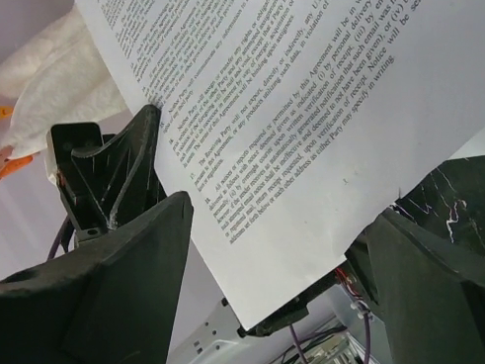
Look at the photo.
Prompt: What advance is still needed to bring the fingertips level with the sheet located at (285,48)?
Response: 68 mm.

